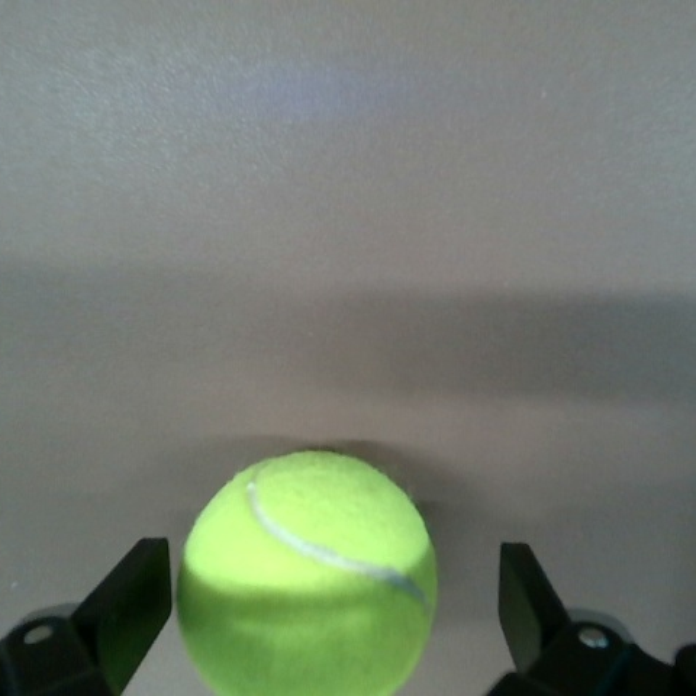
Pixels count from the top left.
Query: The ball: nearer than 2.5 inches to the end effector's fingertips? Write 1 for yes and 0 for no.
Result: 1
